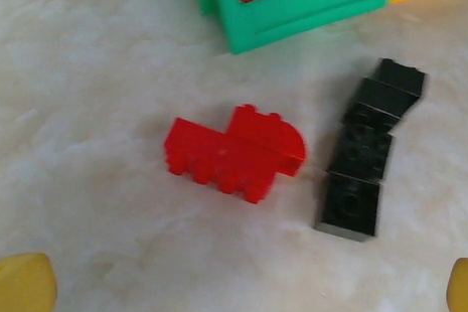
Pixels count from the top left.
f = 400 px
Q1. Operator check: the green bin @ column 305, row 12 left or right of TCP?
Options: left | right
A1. right

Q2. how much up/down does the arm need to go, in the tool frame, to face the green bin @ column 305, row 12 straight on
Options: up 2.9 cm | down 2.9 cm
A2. up 2.9 cm

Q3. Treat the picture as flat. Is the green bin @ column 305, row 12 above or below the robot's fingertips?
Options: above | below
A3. above

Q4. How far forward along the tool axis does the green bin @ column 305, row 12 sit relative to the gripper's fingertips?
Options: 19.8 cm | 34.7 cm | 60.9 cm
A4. 19.8 cm

